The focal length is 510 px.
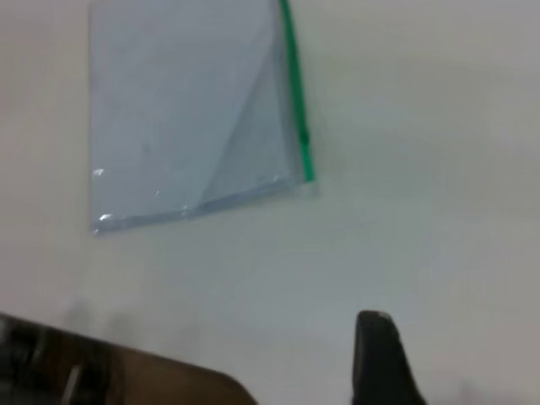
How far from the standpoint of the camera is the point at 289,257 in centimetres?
47.2

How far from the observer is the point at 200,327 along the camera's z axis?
1.539 feet

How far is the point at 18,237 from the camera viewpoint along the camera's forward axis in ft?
1.776

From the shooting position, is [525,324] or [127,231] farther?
[127,231]

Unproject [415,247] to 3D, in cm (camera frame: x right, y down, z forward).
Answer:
(13.1, 3.6, 45.1)

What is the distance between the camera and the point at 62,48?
24.14 inches

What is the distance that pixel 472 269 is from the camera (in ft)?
1.429

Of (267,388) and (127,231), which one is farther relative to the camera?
(127,231)

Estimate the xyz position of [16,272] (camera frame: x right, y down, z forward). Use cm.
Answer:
(-25.4, 6.7, 52.8)

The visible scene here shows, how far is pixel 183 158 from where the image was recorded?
529 mm

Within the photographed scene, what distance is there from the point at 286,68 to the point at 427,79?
0.462 ft

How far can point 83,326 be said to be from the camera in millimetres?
493

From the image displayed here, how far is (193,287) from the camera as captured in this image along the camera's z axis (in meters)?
0.483

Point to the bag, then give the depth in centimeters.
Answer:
[186,110], 54.6 centimeters

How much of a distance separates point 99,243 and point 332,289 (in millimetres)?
239

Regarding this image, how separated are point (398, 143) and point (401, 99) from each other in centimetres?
4.7

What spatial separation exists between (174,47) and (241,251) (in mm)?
254
